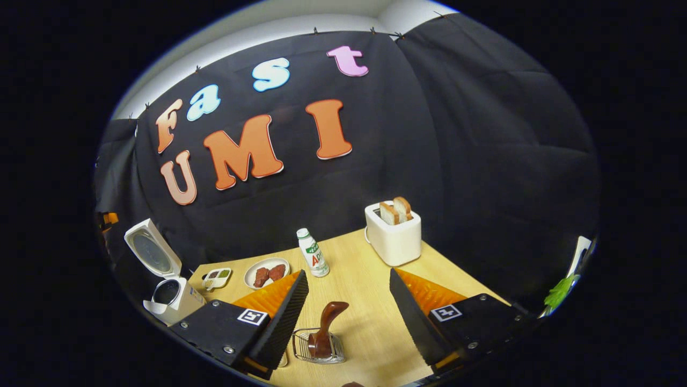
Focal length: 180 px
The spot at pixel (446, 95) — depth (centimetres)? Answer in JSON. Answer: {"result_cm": 61.8}
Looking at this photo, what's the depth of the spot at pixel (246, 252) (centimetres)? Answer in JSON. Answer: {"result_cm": 82.0}
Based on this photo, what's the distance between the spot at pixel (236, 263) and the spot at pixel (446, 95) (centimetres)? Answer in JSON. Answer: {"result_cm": 145.9}
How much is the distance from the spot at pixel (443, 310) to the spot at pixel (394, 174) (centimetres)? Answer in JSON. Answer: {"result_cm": 80.9}
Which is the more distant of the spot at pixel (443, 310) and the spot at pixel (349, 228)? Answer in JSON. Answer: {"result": "spot at pixel (349, 228)"}
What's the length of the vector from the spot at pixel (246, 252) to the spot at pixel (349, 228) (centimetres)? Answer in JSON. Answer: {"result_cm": 61.0}
